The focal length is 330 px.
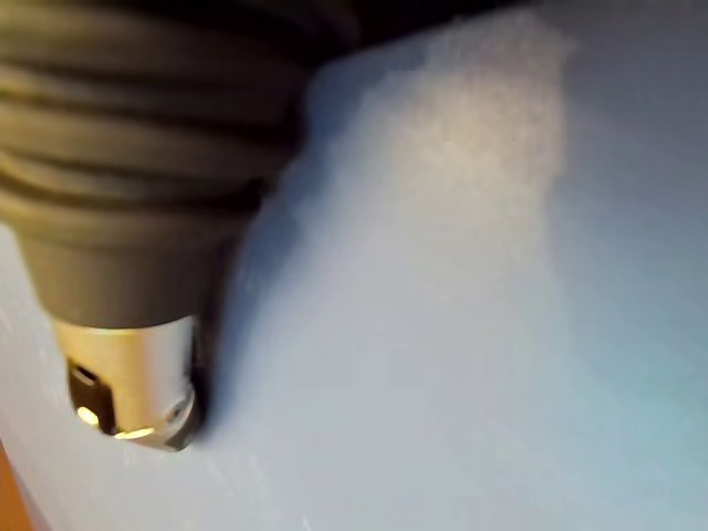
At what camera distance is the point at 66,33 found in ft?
0.32

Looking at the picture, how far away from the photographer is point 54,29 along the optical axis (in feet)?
0.32

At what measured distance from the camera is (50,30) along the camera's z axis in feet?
0.32
